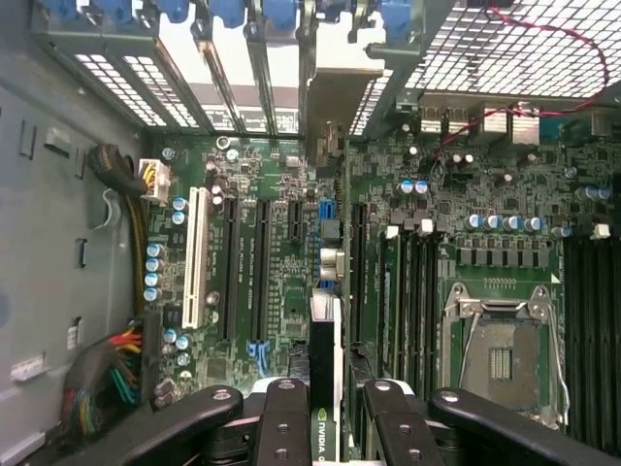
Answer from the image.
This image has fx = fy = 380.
How far into the scene is the motherboard at <485, 224>, counting from the camera?
Approximately 24.9 centimeters.

How far is the motherboard at <485, 224> away from pixel <203, 250>?
It comes to 18.3 centimeters.

Tell me how far into the scene pixel <359, 134> sits, measured from the camera.
Its depth is about 24.2 centimeters.

What's the depth of pixel <418, 206> in this frame?
Depth: 25.3 centimeters.

Straight-line distance, pixel <30, 420> to pixel <574, 237>?
31.1 centimeters or so.

Where along the depth axis is pixel <203, 250>, counting from the camera?
23.9 centimeters from the camera.

Does the gap between the lens and pixel <574, 237> exceed 50 centimeters? Write 1 for yes and 0 for no.
0

Judging by depth only, is pixel <537, 74> nearer to the viewer than pixel <297, 148>? Write 1 for yes and 0 for no.
1

